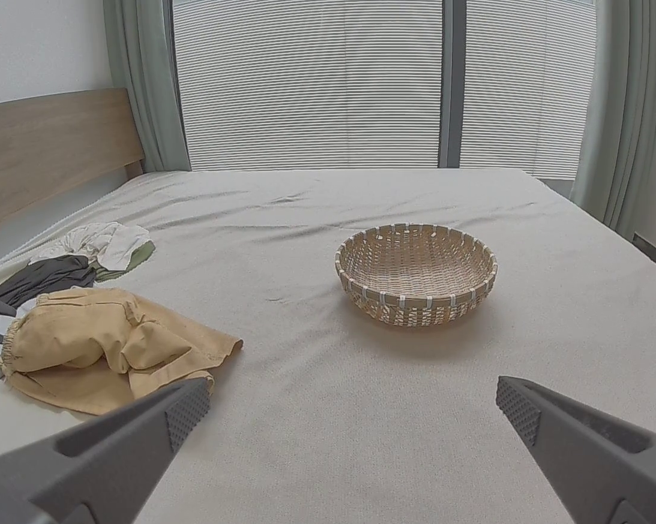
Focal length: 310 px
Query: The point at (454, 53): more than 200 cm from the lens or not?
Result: nope
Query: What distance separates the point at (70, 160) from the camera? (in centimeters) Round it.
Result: 105 cm
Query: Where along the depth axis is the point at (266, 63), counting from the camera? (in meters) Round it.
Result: 1.33 m
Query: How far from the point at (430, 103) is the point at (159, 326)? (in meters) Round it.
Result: 1.46 m
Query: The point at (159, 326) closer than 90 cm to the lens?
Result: yep
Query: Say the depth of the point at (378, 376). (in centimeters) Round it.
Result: 40 cm
